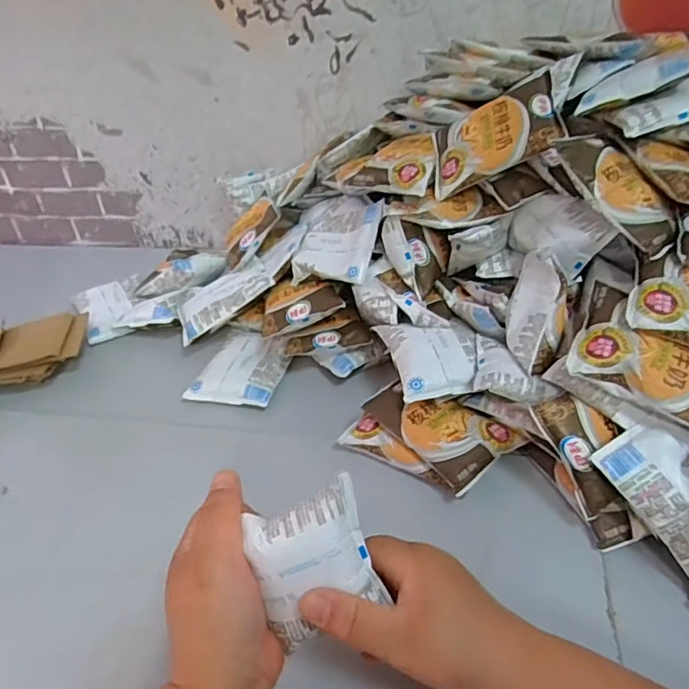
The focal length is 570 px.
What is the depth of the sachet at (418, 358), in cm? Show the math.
Endpoints: (377, 334), (475, 334)
Real size ≈ 9.5 cm
Size in the image = 475 − 377 = 98 px
Depth = focal length × real size / size in the image = 570 × 9.5 / 98 = 55.3 cm
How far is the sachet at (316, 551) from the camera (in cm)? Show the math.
Endpoints: (243, 513), (291, 653)
Real size ≈ 8.7 cm
Size in the image = √((291 − 243)² + (653 − 513)²) = 148 px
Depth = focal length × real size / size in the image = 570 × 8.7 / 148 = 33.5 cm
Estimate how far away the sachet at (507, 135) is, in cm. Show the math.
Endpoints: (433, 188), (558, 113)
Real size ≈ 14.0 cm
Size in the image = √((558 − 433)² + (188 − 113)²) = 146 px
Depth = focal length × real size / size in the image = 570 × 14.0 / 146 = 54.7 cm
